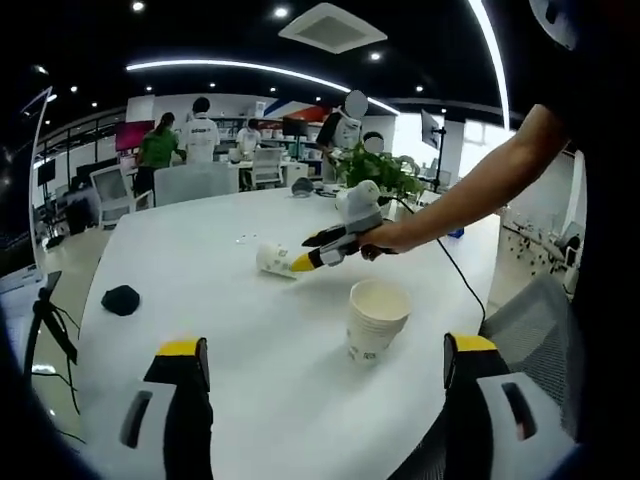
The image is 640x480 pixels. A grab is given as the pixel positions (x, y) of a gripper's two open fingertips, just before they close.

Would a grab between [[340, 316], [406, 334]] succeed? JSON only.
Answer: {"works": true}

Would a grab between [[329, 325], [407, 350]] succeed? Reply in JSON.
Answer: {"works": false, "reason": "slips"}

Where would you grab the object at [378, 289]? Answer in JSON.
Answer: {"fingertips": [[341, 310], [408, 329]]}

